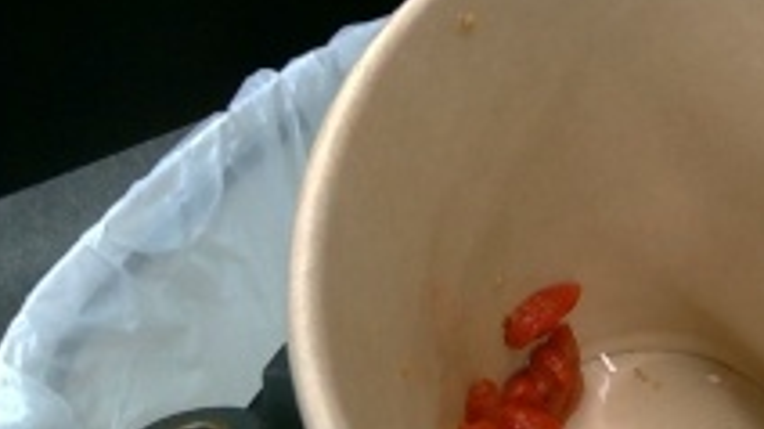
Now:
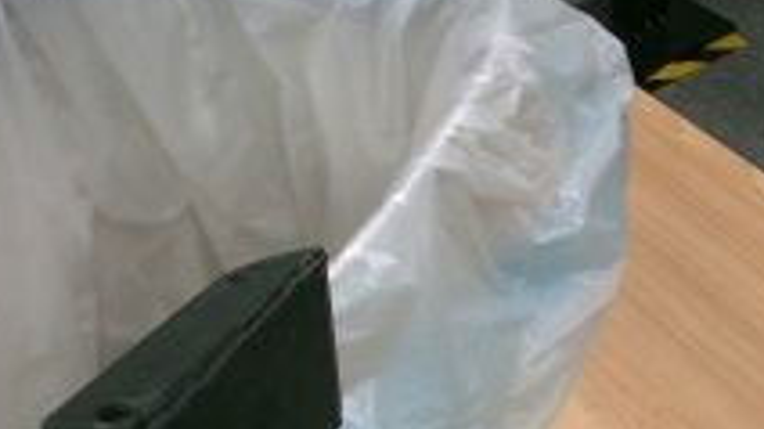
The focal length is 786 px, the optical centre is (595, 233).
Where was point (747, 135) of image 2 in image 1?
out of view
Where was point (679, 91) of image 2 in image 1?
out of view
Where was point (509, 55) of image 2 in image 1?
out of view
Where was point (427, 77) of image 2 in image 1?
hidden
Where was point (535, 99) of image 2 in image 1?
out of view
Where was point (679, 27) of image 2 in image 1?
out of view
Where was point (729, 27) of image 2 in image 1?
out of view
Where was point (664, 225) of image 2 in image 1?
out of view
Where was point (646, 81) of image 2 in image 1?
out of view
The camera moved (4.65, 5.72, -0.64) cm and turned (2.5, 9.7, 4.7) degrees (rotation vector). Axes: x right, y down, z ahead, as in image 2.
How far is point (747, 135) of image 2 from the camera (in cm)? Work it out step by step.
Match in image 1: out of view, so can't triangulate
Depth ≈ 148.8 cm
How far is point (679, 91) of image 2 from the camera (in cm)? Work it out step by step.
Match in image 1: out of view, so can't triangulate
Depth ≈ 157.9 cm
